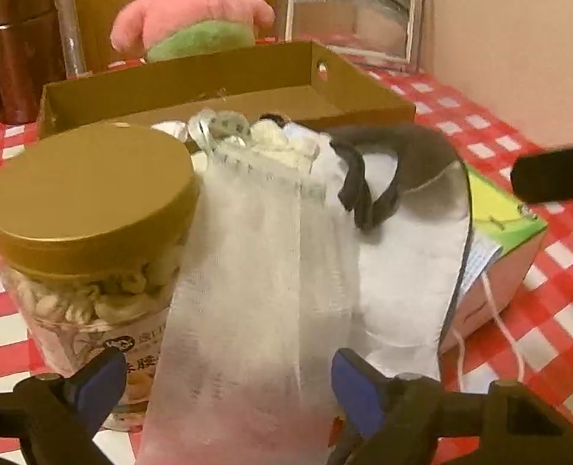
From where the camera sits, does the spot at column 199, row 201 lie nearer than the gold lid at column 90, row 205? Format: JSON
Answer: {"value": false}
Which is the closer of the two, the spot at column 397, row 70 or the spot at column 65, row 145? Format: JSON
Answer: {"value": "spot at column 65, row 145"}
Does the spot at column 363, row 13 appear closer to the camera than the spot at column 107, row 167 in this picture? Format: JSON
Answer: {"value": false}
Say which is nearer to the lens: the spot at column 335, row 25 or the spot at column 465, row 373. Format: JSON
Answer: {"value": "spot at column 465, row 373"}
